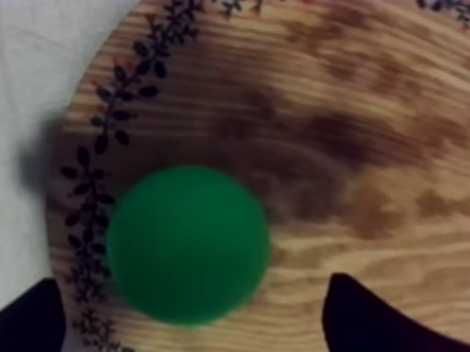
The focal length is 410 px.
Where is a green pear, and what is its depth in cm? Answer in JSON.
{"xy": [187, 245], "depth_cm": 14.2}
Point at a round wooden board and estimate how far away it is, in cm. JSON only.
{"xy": [373, 139], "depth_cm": 18.6}
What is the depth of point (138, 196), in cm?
14.5
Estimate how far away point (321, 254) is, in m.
0.202
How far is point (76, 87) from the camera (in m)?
0.164
